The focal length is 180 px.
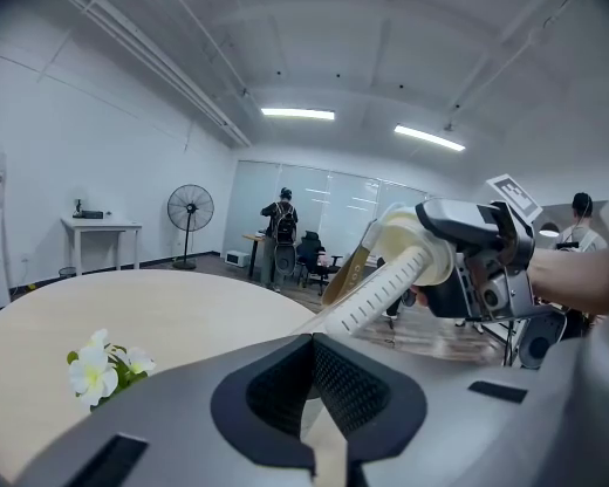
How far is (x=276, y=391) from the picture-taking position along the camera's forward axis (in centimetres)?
6.9

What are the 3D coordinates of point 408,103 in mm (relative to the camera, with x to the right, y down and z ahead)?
(1666, -2313, 2193)

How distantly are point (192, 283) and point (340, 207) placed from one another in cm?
323.1

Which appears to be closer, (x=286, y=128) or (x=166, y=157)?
(x=166, y=157)

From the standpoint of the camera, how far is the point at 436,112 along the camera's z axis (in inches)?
83.73

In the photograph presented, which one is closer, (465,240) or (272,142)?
(465,240)

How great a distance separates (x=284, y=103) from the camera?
2843 mm

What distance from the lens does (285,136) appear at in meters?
3.64

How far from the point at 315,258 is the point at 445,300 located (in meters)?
2.91

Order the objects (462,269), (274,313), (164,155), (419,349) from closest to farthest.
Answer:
(462,269) → (274,313) → (419,349) → (164,155)

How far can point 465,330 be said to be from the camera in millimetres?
2058

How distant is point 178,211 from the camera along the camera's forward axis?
2.45 meters

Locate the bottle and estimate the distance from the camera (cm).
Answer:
(388, 283), 12.1 cm

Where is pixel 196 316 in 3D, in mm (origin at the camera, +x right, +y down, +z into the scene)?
(-309, 206, 437)

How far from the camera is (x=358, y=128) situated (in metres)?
3.21

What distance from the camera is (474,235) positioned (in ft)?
0.37

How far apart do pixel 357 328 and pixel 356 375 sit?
47mm

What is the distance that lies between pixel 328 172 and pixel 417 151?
2.08m
